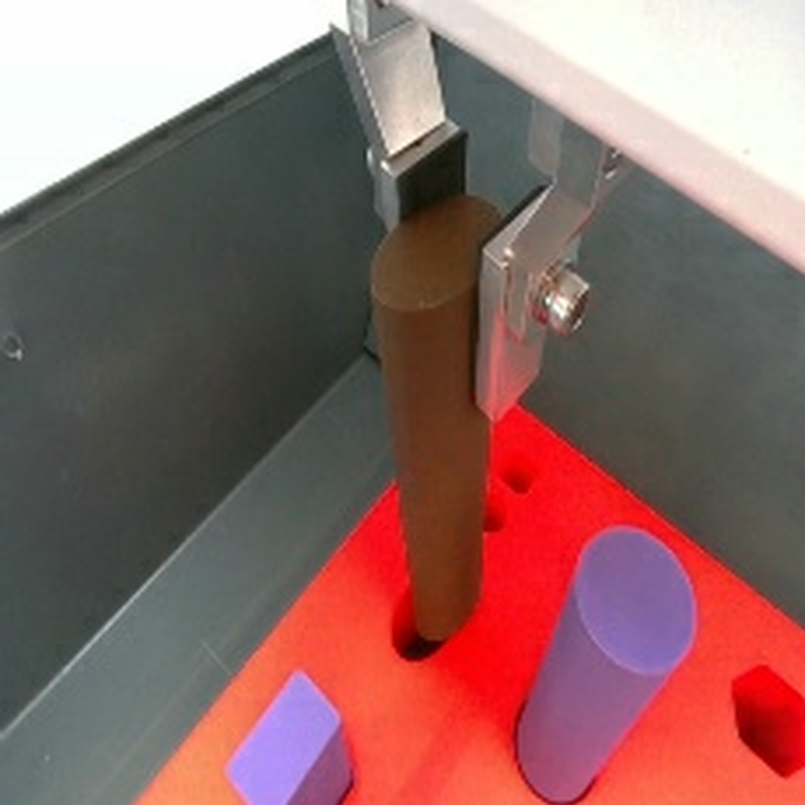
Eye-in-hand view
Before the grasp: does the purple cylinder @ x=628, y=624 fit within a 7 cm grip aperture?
yep

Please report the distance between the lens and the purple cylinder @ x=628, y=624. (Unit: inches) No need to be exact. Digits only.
6

